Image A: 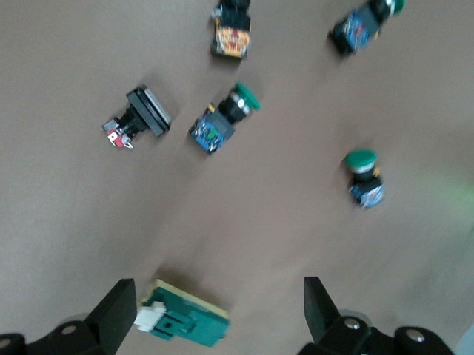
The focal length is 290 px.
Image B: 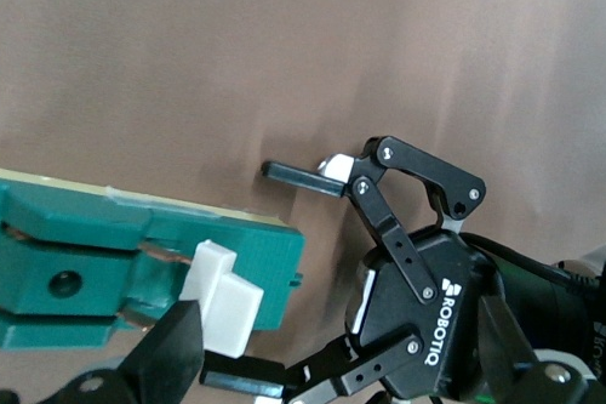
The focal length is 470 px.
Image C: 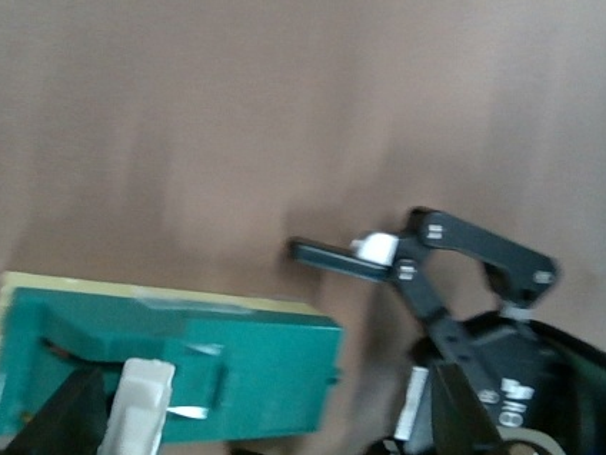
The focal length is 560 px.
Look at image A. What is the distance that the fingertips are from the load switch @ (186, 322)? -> 243 millimetres.
